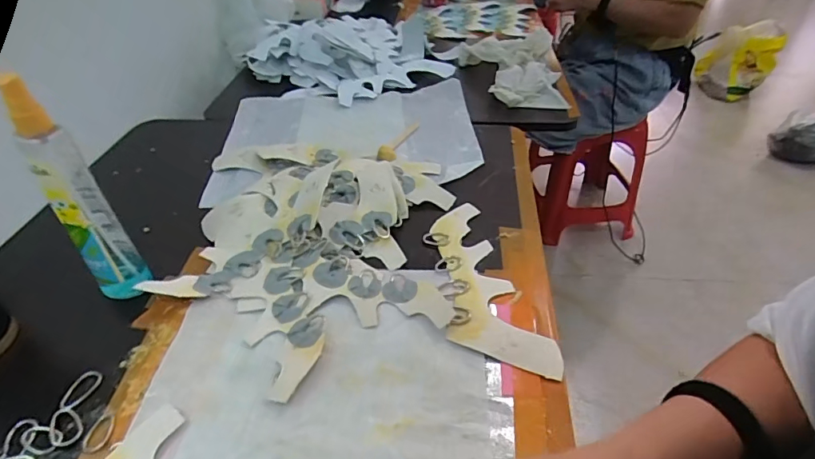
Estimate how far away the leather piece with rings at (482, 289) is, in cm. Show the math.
Opposite edges: (457, 207), (558, 381)
True size ≈ 19.6 cm
Size in the image = √((558 − 457)² + (381 − 207)²) = 201 px
Focal length ≈ 480 px
Distance = focal length × true size / size in the image = 480 × 19.6 / 201 = 46.8 cm
